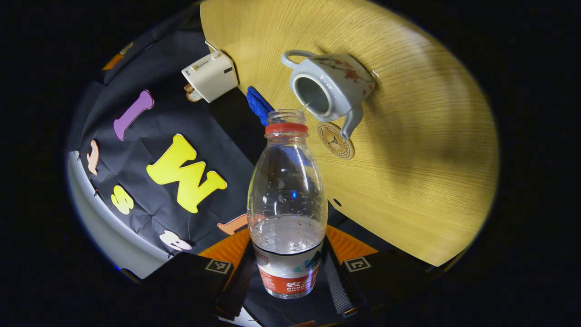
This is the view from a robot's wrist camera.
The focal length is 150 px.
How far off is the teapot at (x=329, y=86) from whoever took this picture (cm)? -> Estimated at 11.3 centimeters.
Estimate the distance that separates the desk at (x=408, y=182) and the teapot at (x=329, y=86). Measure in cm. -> Somewhere around 23.6 centimeters.
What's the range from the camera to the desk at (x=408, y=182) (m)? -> 0.198 meters from the camera.
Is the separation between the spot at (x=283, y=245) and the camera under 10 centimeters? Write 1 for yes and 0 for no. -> 1
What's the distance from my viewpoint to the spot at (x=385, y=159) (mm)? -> Roughly 223 millimeters.
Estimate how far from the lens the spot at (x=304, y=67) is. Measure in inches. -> Close to 4.5 inches.
